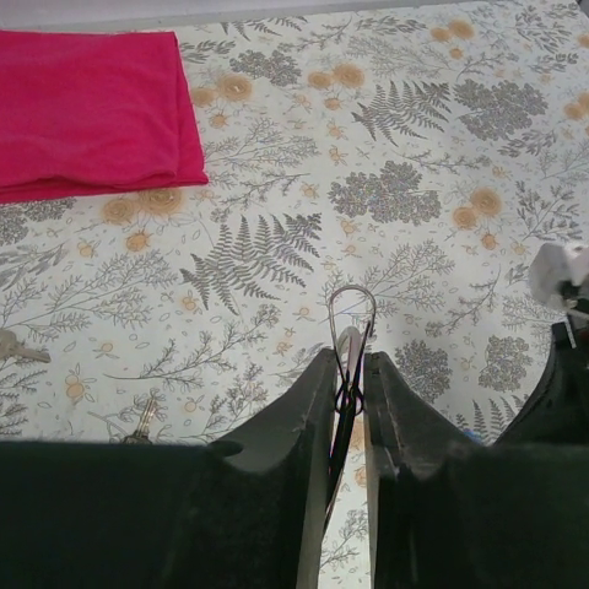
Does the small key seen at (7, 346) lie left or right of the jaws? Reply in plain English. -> Left, as far as I can tell.
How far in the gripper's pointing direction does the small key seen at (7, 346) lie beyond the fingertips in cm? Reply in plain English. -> Still 14.2 cm.
